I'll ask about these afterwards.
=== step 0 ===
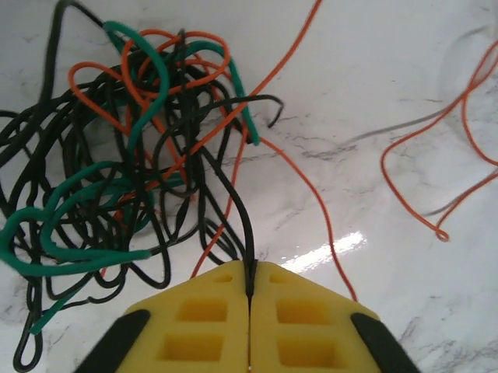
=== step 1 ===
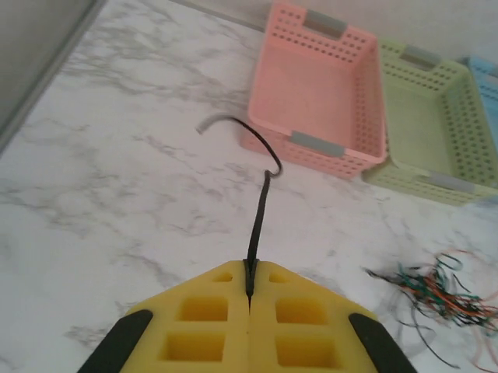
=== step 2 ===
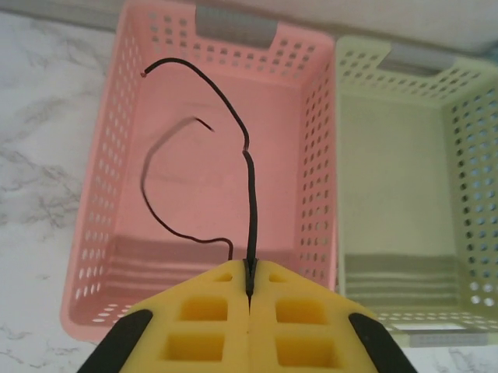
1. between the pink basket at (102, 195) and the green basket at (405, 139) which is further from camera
The green basket
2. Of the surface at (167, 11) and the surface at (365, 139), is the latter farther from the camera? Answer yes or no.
Yes
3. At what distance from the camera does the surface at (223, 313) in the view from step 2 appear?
Roughly 7.0 cm
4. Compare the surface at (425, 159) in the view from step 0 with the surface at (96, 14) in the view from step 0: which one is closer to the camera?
The surface at (96, 14) in the view from step 0
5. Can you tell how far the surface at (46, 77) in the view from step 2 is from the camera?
Roughly 32.8 cm
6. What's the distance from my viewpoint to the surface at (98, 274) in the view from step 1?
Roughly 35.4 cm
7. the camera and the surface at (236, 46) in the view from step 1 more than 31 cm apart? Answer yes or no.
Yes
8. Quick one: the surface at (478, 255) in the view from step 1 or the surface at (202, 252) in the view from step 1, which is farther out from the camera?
The surface at (478, 255) in the view from step 1
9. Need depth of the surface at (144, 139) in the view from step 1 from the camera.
Roughly 44.5 cm
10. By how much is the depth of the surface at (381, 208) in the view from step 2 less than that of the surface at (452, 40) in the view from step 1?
23.3 cm
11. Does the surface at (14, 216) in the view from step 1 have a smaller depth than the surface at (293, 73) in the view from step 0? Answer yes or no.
No
